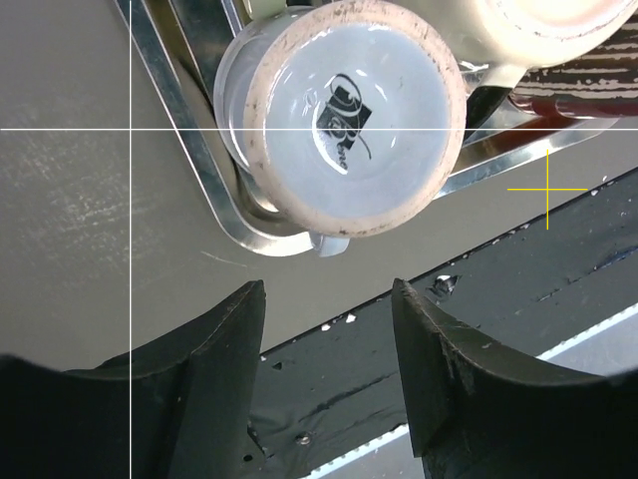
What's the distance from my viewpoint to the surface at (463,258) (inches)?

10.1

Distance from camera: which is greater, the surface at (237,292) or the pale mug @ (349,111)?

surface at (237,292)

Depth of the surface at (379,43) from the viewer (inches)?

4.0

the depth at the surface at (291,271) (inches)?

9.1

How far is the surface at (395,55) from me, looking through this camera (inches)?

4.1

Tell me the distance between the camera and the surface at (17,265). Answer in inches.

7.6

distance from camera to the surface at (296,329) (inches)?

9.8

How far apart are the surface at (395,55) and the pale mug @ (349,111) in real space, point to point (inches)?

0.7

